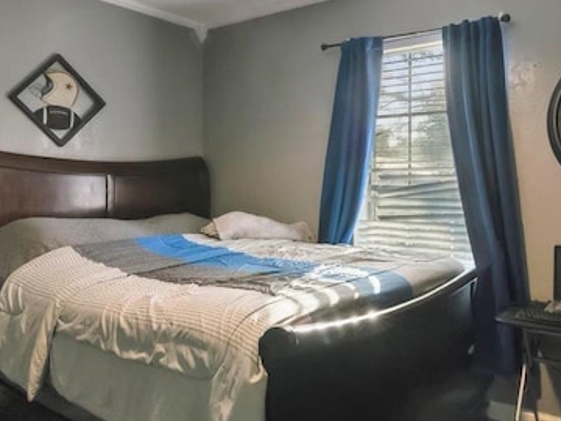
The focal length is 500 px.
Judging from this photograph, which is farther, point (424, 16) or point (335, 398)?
point (424, 16)

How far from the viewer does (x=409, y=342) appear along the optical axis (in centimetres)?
188

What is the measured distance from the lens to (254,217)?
3363 mm

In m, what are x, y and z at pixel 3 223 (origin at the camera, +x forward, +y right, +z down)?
(3.05, -1.50, 0.07)

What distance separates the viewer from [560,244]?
2342mm

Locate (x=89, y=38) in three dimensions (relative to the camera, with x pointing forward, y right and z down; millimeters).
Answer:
(3506, -1233, -1138)

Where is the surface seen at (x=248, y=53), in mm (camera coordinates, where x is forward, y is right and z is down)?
(3784, -224, -1167)

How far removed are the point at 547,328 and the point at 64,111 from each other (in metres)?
3.04

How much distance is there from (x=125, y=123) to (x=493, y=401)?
9.71ft

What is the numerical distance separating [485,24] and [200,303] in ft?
6.58

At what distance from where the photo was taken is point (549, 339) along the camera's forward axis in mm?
2386

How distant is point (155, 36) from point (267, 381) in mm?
3136

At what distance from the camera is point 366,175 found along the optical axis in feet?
10.1

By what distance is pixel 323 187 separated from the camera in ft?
10.6

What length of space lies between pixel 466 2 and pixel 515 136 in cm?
81

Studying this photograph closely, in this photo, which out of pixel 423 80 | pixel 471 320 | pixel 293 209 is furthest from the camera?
pixel 293 209

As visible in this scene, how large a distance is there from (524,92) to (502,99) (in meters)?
0.11

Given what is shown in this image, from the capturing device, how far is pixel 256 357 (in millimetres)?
1416

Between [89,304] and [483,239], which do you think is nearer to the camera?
[89,304]

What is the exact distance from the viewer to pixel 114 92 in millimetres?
3636

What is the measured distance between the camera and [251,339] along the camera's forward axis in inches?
57.4

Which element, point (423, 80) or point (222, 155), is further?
point (222, 155)

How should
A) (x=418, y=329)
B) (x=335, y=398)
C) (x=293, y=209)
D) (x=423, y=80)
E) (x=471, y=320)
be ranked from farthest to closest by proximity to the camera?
(x=293, y=209)
(x=423, y=80)
(x=471, y=320)
(x=418, y=329)
(x=335, y=398)
